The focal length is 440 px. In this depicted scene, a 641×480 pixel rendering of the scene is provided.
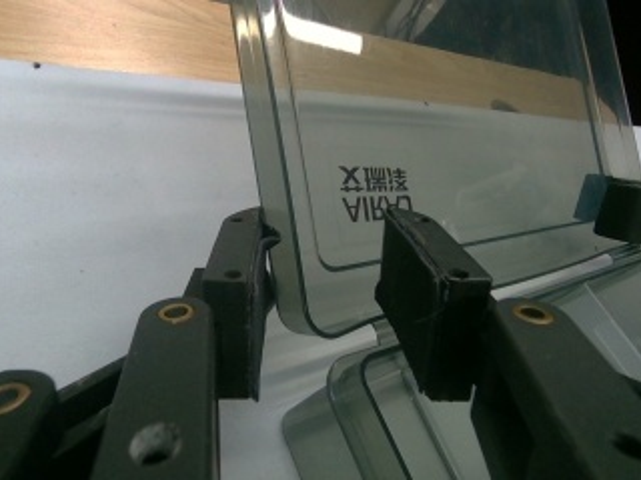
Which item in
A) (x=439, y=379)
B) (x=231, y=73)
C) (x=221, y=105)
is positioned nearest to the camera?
(x=439, y=379)

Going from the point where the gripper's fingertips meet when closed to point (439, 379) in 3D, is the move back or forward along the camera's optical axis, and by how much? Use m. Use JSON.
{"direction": "back", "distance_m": 0.039}

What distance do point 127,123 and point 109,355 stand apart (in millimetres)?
82

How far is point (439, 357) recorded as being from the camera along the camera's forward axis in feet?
0.239

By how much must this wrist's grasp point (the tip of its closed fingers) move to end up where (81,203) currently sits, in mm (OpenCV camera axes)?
(-68, -13, 6)

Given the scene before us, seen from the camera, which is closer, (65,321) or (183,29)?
(65,321)

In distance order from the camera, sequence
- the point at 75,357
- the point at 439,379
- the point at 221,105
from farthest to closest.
the point at 221,105 > the point at 75,357 > the point at 439,379

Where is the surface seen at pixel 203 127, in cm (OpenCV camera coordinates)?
(-4.4, -4.3, 16.1)

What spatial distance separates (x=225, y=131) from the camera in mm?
165

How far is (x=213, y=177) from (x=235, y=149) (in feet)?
0.063

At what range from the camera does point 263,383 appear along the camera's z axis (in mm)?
117

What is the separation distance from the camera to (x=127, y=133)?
0.141m

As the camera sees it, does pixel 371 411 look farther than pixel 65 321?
No

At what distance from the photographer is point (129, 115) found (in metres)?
0.146

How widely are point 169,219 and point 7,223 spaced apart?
43mm

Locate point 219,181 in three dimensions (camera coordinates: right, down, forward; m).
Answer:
(-0.036, -0.021, 0.149)

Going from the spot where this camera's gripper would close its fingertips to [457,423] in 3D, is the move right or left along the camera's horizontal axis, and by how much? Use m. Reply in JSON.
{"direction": "right", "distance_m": 0.041}

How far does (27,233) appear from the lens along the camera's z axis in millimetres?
106

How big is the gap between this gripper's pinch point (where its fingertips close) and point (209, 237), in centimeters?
4.2

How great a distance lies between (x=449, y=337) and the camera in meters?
0.073

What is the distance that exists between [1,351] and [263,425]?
0.210ft

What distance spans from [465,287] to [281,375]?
68 millimetres

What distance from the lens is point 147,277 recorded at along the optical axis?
0.117 meters

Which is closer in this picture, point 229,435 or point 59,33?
point 229,435

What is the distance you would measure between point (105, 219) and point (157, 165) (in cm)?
2.9

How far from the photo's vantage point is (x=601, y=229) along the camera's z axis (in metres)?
0.195

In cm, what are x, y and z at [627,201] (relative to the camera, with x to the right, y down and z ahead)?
(12.3, -1.6, 18.6)
